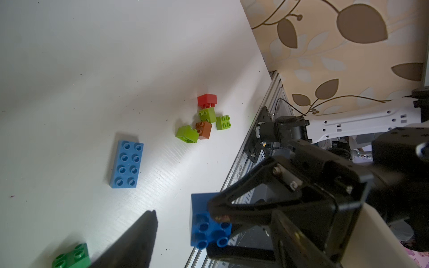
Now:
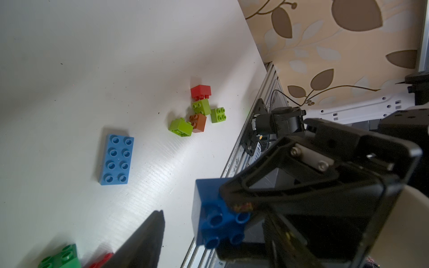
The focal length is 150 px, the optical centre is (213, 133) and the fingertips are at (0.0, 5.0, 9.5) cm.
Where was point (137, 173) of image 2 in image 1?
[145, 177]
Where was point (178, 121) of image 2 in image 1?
[185, 128]
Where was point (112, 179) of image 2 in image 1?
[122, 182]
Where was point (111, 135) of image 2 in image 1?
[123, 140]
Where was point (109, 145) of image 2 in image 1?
[121, 150]
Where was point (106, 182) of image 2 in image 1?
[117, 186]
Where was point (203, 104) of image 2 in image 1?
[209, 112]
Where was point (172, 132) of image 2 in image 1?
[179, 139]
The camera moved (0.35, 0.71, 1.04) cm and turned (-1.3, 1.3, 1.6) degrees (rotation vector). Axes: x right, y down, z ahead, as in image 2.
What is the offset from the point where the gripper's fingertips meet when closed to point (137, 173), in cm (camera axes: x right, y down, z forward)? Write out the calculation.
Same point in image 1: (145, 177)
Lens distortion: small
With the camera's turn undone = (145, 177) rotated by (1.3, -1.3, -1.6) degrees = (143, 176)
Shift in x = 143 - 137 = 6 px, too small to triangulate
Depth ≈ 24.1 cm
Right of the camera ≈ -12.3 cm
Down from the camera ≈ 6.0 cm
From the fingertips = (right, down, depth) - fingertips = (-12.3, 6.0, 24.1) - (0.0, 5.0, 9.5) = (-12.3, 1.0, 14.6) cm
Between the fingers? no
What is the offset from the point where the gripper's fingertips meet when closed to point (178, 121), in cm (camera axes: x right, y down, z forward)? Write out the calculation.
Same point in image 1: (185, 128)
Lens distortion: small
With the camera's turn undone = (185, 128) rotated by (1.3, -1.3, -1.6) degrees = (181, 125)
Shift in y = 125 - 121 = 4 px, too small to triangulate
Depth ≈ 26.9 cm
Right of the camera ≈ -6.3 cm
Down from the camera ≈ -2.0 cm
From the fingertips = (right, down, depth) - fingertips = (-6.3, -2.0, 26.9) - (0.0, 5.0, 9.5) = (-6.3, -7.0, 17.4) cm
Between the fingers? no
